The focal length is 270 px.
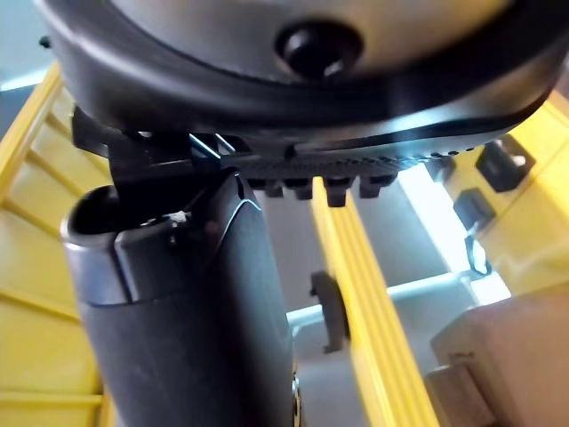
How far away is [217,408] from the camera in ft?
0.22

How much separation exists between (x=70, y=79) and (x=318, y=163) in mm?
62

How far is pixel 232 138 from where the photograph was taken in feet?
0.24

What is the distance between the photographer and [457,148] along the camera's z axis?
0.234ft

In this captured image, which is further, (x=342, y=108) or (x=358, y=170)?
(x=358, y=170)

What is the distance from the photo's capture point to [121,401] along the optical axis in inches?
2.64

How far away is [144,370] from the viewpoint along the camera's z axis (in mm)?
64

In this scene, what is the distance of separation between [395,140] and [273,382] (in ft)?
0.26

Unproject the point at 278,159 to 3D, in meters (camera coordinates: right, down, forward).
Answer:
(-0.003, -0.018, 0.082)

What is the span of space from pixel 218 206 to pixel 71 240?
3.2cm

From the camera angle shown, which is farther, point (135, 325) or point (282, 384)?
point (282, 384)

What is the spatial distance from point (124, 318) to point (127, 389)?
20 millimetres

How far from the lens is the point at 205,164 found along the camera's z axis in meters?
0.07

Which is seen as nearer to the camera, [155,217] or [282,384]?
[155,217]

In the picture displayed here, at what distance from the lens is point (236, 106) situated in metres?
0.06

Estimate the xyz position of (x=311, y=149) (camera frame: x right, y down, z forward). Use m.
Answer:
(0.006, -0.019, 0.076)

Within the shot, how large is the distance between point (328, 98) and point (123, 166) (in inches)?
1.96

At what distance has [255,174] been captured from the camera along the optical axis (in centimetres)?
9.3

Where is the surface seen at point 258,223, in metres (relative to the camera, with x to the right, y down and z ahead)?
(-0.010, 0.002, 0.088)

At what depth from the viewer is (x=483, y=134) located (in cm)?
6.3

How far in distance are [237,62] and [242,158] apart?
1.28 inches
